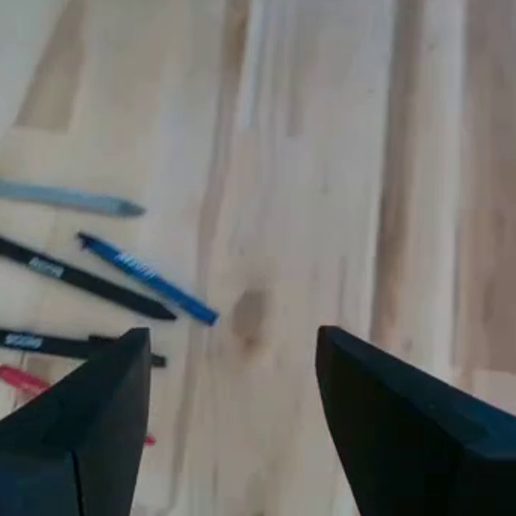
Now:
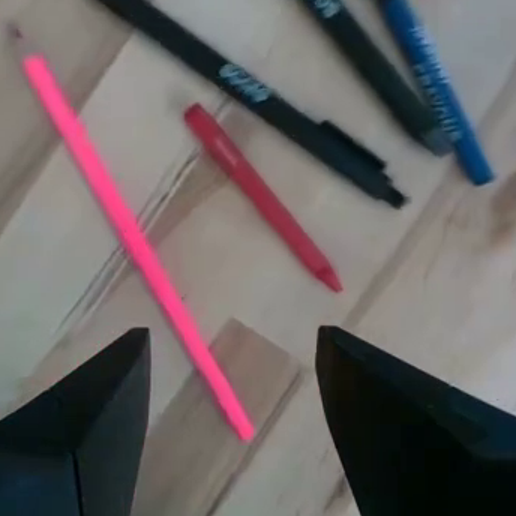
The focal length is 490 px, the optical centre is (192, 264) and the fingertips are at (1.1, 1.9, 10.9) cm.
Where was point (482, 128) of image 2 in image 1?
[199, 287]
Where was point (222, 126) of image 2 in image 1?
[26, 371]
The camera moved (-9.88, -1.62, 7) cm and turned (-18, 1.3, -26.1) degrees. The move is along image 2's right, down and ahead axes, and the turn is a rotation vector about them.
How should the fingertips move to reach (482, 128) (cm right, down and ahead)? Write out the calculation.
In image 1: (199, 287)
Lens distortion: small
Without the rotation = (199, 287) rotated by (18, -1.3, 26.1) degrees = (213, 134)
Disparity in x = 213 − 482 = -269 px
Pixels from centre = 213 − 192 = 21 px
Depth = (focal length × move right − pixels from centre × move ahead) ÷ disparity = (490 × (-9.88) − 21 × 7) ÷ (-269) = (-4841.2 − 147) ÷ (-269) = -4988.2 ÷ (-269) = 18.5 cm
Right of the camera = (x − centre x) × depth ÷ focal length = (482 − 192) × 18.5 ÷ 490 = 10.9 cm
Down from the camera = (y − centre y) × depth ÷ focal length = (128 − 264) × 18.5 ÷ 490 = -5.1 cm
Offset = (right, down, depth) − fingertips = (10.9, -5.1, 18.5) − (1.1, 1.9, 10.9) = (9.8, -7.0, 7.6) cm
Would closing now pinch that exact spot? no
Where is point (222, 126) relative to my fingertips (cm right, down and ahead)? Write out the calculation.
In image 1: (26, 371)
Lens distortion: small
Without the rotation = (26, 371) rotated by (18, -1.3, 26.1) degrees = (17, 133)
Disparity in x = 17 − 222 = -205 px
Pixels from centre = 17 − 192 = -175 px
Depth = (focal length × move right − pixels from centre × move ahead) ÷ disparity = (490 × (-9.88) − (-175) × 7) ÷ (-205) = (-4841.2 − (-1225)) ÷ (-205) = -3616.2 ÷ (-205) = 17.6 cm
Right of the camera = (x − centre x) × depth ÷ focal length = (222 − 192) × 17.6 ÷ 490 = 1.1 cm
Down from the camera = (y − centre y) × depth ÷ focal length = (126 − 264) × 17.6 ÷ 490 = -5.0 cm
Offset = (right, down, depth) − fingertips = (1.1, -5.0, 17.6) − (1.1, 1.9, 10.9) = (0.0, -6.9, 6.7) cm
Would closing now pinch that exact spot? no
